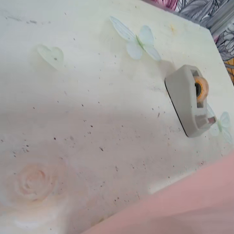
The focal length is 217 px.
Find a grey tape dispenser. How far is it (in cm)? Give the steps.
Pixel: (189, 102)
Opposite edges: (179, 68), (205, 131)
Span in pixels = √((205 − 179)² + (131 − 68)²) = 68 px
True span ≈ 11.7 cm
Distance = focal length × true span ÷ span in pixels = 217 × 11.7 ÷ 68 = 37.3 cm
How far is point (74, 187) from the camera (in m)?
0.241
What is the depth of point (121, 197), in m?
0.272
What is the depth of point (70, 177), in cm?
24.3
